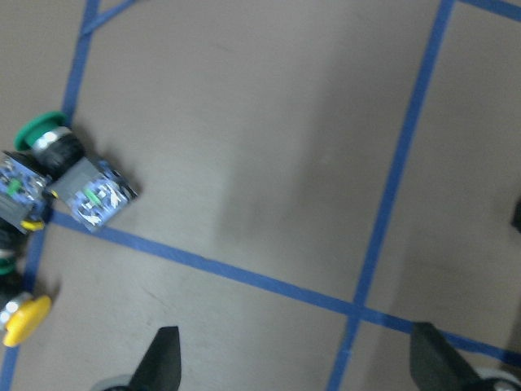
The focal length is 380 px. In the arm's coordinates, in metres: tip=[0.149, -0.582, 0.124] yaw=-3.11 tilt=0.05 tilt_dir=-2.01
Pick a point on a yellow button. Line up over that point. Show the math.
Yellow button: at (33, 311)
Going straight down, the gripper lands at: (277, 261)
Error right in the image ≈ -0.170 m
Error up in the image ≈ -0.024 m
Image right, in the arm's axes = (cos(yaw), sin(yaw)) = (cos(-3.11), sin(-3.11)) = (-1.000, -0.032)
Image up, in the arm's axes = (-sin(yaw), cos(yaw)) = (0.032, -1.000)
Move = error right * image right + error up * image up = -0.170 * (-1.000, -0.032) + (-0.024) * (0.032, -1.000) = (0.169, 0.029) m
Goal = tip + move = (0.149, -0.582) + (0.169, 0.029) = (0.318, -0.553) m
Distance to move = sqrt(0.169^2 + 0.029^2) = 0.171 m
Lined up already (within 0.02 m)? 0.171 >= 0.02, so no
